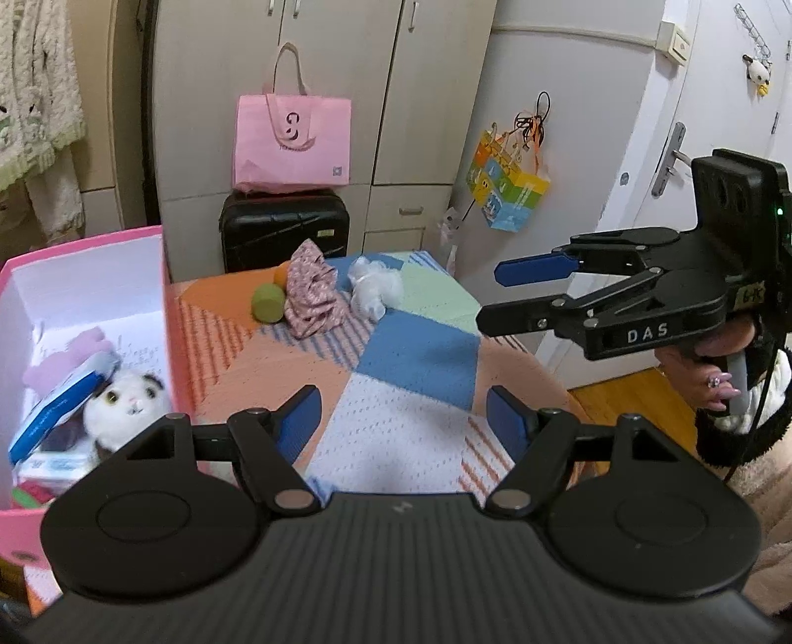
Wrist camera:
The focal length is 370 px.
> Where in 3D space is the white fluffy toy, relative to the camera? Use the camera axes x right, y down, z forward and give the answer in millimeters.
(-28, -20, 409)
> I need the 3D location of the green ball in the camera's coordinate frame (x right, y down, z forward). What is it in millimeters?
(-138, 0, 373)
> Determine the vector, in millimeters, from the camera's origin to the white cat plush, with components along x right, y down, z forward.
(-190, 66, 196)
